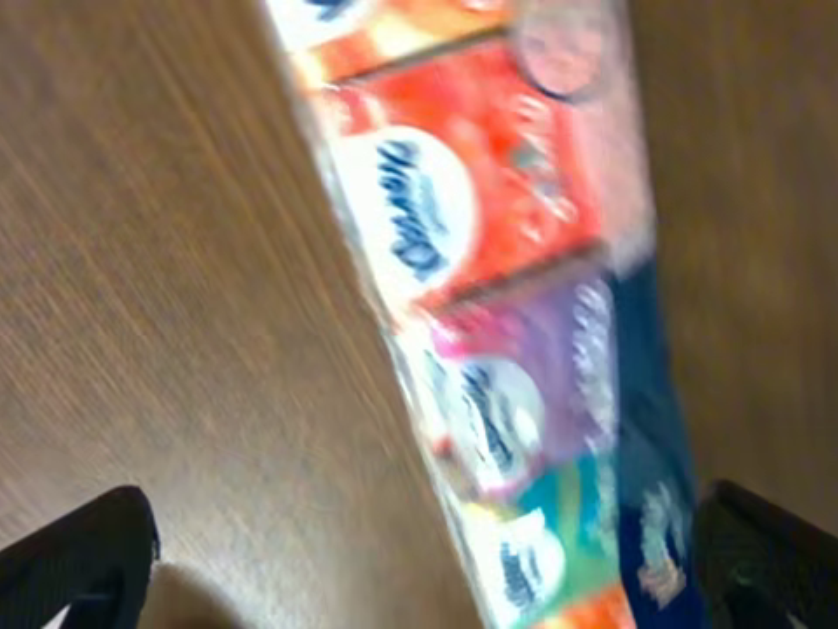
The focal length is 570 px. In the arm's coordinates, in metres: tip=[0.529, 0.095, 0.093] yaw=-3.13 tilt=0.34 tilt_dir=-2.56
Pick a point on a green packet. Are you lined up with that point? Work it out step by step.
Green packet: pixel (540, 539)
Spot straight below the gripper: (347, 339)
Offset right in the image: about 0.044 m
Offset up in the image: about -0.045 m
Image right, in the arm's axes = (cos(yaw), sin(yaw)) = (cos(-3.13), sin(-3.13)) = (-1.000, -0.012)
Image up, in the arm's axes = (-sin(yaw), cos(yaw)) = (0.012, -1.000)
Move = offset right * image right + offset up * image up = 0.044 * (-1.000, -0.012) + (-0.045) * (0.012, -1.000) = (-0.045, 0.044) m
Goal = tip + move = (0.529, 0.095) + (-0.045, 0.044) = (0.484, 0.139) m
Length of the move = sqrt((-0.045)^2 + 0.044^2) = 0.063 m
Lined up (within 0.02 m)? 0.063 >= 0.02, so no
